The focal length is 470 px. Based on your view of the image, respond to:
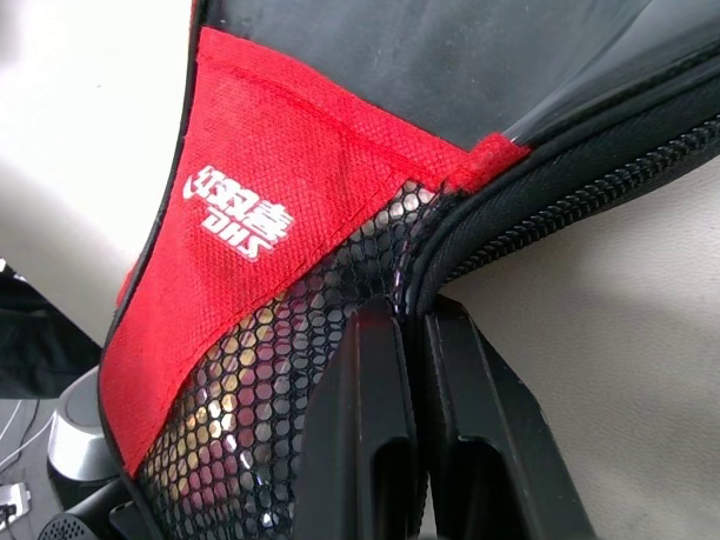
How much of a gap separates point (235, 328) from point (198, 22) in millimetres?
105

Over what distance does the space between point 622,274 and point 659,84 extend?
46mm

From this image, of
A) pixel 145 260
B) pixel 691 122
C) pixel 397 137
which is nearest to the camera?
pixel 691 122

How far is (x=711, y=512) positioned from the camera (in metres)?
0.097

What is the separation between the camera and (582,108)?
0.072m

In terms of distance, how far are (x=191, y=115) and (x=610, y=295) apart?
0.124m

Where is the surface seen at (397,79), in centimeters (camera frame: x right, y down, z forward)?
(0.9, -4.8, 11.7)

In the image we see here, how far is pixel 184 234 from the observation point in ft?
0.419

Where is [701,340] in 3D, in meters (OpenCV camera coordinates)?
(0.073, 0.015, 0.098)

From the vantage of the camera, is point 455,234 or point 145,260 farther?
point 145,260

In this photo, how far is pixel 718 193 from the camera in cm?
9.6

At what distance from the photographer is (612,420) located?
105 millimetres

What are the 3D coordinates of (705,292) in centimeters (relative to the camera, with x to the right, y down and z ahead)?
(7.3, 0.5, 9.8)

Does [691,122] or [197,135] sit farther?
[197,135]

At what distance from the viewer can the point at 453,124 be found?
0.112m

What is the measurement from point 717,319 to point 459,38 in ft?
0.279

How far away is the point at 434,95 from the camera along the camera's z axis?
0.114 m

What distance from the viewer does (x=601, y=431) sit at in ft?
0.347

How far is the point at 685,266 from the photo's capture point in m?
0.099

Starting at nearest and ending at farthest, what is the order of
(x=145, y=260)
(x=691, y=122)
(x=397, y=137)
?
1. (x=691, y=122)
2. (x=397, y=137)
3. (x=145, y=260)

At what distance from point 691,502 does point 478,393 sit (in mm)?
71

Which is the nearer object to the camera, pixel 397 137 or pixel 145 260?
pixel 397 137
